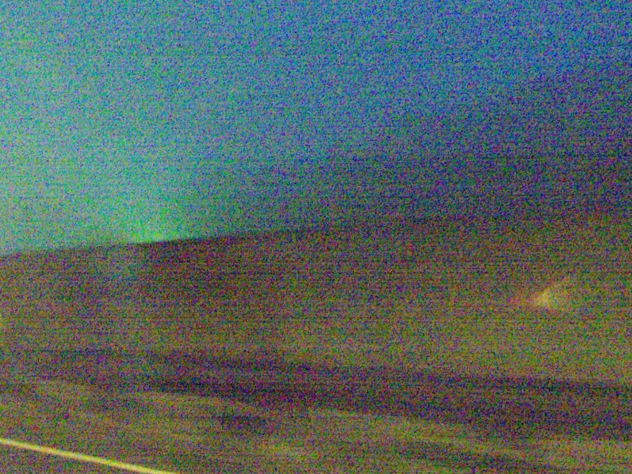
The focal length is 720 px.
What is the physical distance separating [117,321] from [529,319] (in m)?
5.10

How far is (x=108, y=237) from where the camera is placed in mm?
9502

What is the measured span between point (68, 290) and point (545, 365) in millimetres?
6267

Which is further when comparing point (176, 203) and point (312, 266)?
point (176, 203)

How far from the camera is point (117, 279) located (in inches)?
365

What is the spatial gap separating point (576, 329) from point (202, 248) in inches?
159

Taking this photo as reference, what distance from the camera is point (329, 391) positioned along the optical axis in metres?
6.86

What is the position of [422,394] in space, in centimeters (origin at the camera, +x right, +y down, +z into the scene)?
(84, 125, 607)

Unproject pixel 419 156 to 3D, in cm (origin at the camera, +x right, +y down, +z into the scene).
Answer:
(96, -75, 742)

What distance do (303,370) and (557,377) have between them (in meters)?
2.45

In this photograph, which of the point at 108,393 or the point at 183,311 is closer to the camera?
the point at 183,311

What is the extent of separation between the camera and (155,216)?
8.93 metres

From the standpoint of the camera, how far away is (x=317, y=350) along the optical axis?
7.76 metres

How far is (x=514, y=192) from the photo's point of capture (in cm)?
683

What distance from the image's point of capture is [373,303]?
7.48m

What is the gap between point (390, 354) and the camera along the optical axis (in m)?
7.33

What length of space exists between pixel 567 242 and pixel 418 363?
1.67 meters

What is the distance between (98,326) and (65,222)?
1.59 meters

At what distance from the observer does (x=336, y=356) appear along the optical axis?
7.62 m

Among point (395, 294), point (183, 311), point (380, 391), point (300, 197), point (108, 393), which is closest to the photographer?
point (380, 391)

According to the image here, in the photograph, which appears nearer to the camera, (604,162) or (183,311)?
(604,162)

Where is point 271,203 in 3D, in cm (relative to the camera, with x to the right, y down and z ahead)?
(-50, -36, 805)

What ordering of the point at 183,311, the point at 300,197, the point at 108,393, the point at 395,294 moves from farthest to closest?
1. the point at 108,393
2. the point at 183,311
3. the point at 300,197
4. the point at 395,294
